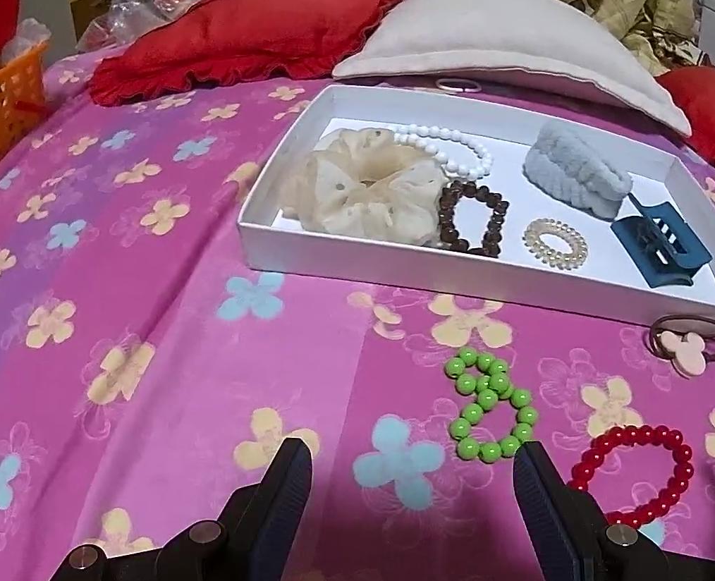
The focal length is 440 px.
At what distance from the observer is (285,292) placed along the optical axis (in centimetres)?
23.5

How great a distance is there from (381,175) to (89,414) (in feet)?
0.72

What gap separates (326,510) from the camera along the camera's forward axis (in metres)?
0.16

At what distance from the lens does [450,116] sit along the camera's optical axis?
36.0cm

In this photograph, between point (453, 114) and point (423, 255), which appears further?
point (453, 114)

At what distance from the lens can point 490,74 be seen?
42.8 cm

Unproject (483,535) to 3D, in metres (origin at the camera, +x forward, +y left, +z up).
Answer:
(0.147, -0.049, -0.097)

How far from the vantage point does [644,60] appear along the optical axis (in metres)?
0.79

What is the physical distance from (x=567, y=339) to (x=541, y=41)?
37.1 cm

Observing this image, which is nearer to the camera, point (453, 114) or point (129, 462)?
point (129, 462)

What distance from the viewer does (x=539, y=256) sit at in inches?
9.91

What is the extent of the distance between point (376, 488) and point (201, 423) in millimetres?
83

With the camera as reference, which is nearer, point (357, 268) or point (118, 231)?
point (357, 268)

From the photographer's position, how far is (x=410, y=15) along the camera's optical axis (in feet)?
1.42

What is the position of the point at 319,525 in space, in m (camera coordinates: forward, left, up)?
(0.152, 0.017, -0.091)

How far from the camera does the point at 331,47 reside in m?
0.47

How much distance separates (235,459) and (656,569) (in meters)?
0.16
